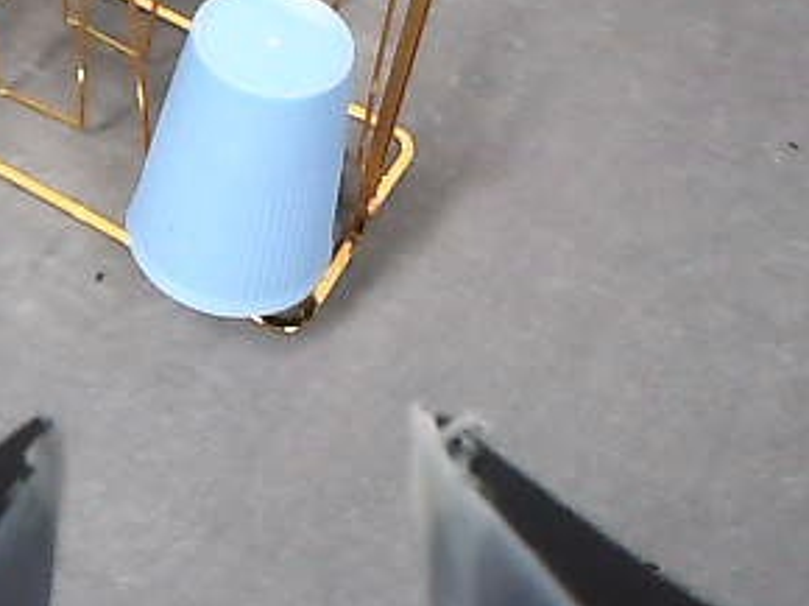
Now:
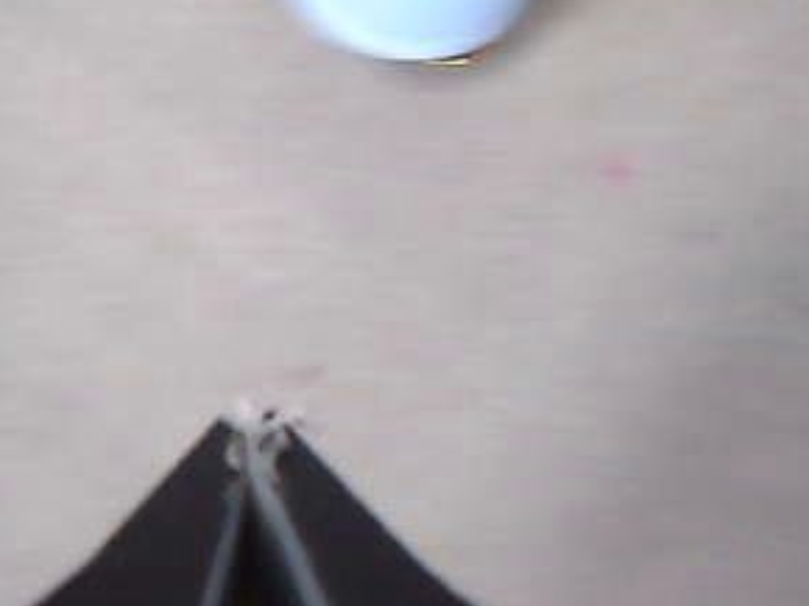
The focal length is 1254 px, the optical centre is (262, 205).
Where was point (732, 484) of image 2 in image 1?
out of view
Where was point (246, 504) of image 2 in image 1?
on the gripper
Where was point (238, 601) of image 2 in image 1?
on the gripper
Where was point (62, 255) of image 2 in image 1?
out of view
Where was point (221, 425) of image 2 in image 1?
on the gripper
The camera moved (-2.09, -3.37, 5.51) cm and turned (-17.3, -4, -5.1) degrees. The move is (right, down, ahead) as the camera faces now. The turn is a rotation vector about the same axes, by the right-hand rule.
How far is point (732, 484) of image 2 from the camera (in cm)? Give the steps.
Same point in image 1: out of view, so can't triangulate
Estimated depth ~ 41.6 cm
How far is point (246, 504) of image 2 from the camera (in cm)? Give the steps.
Same point in image 1: it moves with the camera, so can't triangulate
Estimated depth ~ 11.0 cm
